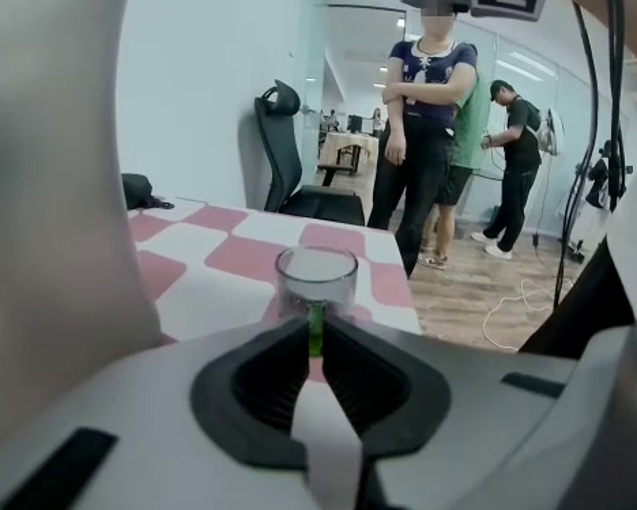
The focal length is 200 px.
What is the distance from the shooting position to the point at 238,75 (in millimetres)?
621

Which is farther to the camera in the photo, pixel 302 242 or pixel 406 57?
pixel 406 57

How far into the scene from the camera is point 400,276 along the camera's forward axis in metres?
0.214

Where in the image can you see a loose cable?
[498, 305]

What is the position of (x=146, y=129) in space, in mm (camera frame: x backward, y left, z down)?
(-363, 448, -301)

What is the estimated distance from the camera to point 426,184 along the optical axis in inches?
35.77

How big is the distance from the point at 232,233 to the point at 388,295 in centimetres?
19.9

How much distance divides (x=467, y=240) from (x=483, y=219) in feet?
3.250

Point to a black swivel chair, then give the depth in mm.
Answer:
[281,150], 941 mm

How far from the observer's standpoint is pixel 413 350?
7.3 centimetres

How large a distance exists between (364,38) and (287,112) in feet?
7.904

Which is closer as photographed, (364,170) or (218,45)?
(218,45)

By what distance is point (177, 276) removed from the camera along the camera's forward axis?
0.179 metres

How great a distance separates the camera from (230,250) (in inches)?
8.76

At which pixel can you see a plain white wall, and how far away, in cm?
(217, 34), 41.4 cm

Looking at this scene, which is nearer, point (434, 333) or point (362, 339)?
point (362, 339)

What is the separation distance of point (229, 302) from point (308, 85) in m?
1.995

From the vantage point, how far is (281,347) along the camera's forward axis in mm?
83

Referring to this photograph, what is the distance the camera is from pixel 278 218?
297 mm

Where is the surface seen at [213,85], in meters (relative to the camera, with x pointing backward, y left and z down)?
(-0.517, 0.382, -0.590)
